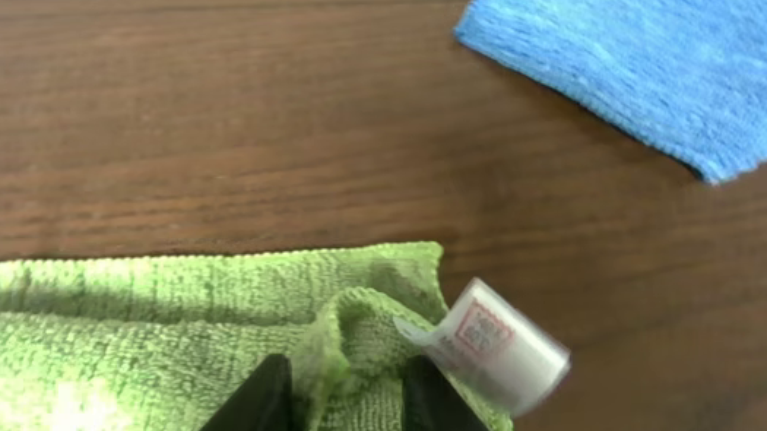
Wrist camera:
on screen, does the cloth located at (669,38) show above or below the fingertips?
In the image, the cloth located at (669,38) is above the fingertips.
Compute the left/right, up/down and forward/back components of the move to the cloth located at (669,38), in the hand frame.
To get to the cloth located at (669,38): 11.3 cm to the right, 6.0 cm up and 10.6 cm forward.
